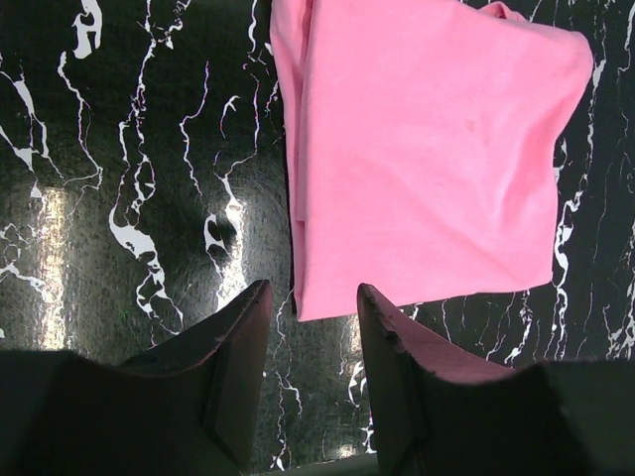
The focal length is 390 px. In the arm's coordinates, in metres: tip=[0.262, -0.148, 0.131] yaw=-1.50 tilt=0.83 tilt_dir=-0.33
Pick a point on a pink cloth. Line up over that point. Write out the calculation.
Pink cloth: pixel (429, 108)
Going straight down, the gripper lands at: (243, 249)
Offset right in the image ≈ 0.126 m
Offset up in the image ≈ 0.099 m
Image right, in the arm's axes = (cos(yaw), sin(yaw)) = (cos(-1.50), sin(-1.50)) = (0.071, -0.997)
Image up, in the arm's axes = (-sin(yaw), cos(yaw)) = (0.997, 0.071)
Move = offset right × image right + offset up × image up = 0.126 × (0.071, -0.997) + 0.099 × (0.997, 0.071) = (0.108, -0.119) m
Target = tip + move = (0.262, -0.148) + (0.108, -0.119) = (0.370, -0.267) m
Length of the move = √(0.108² + (-0.119)²) = 0.161 m
Lined up already (within 0.02 m)? 0.161 ≥ 0.02, so no
